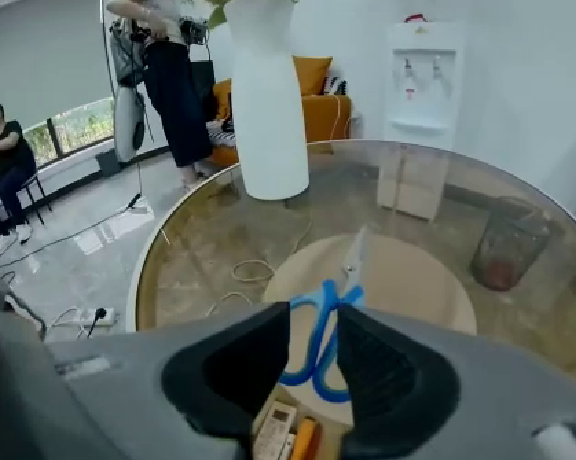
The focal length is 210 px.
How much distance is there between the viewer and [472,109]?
0.64 meters

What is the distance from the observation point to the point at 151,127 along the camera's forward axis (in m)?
2.36

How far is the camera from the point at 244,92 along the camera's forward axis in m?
0.20

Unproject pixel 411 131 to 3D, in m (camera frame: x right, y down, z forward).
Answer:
(0.495, -0.392, 0.681)

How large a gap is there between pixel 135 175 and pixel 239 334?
2.64m

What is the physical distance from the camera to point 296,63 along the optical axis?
110.1 cm

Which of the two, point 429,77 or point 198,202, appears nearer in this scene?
point 198,202

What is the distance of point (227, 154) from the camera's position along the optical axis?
1123mm

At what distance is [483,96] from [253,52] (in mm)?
1091

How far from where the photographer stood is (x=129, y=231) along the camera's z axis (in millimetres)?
1111

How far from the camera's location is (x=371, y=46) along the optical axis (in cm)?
80.5

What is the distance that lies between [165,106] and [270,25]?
1.08m

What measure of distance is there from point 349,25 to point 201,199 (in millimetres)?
1312

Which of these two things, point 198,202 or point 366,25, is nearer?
point 198,202

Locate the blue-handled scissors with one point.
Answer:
[352, 257]

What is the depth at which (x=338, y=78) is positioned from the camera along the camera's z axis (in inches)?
41.54

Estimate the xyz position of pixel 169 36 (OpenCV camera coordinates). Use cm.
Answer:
(-64.8, -94.6, 72.7)

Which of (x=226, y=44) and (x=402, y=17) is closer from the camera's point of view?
(x=402, y=17)
